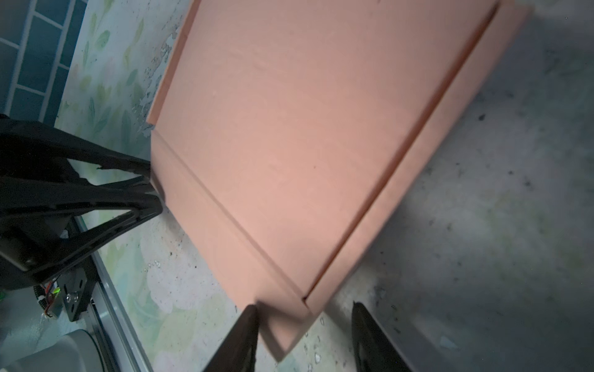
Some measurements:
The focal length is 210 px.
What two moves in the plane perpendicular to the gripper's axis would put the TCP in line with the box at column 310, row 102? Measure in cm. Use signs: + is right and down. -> [0.5, -8.1]
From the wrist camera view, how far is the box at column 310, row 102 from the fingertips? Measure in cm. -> 8.4
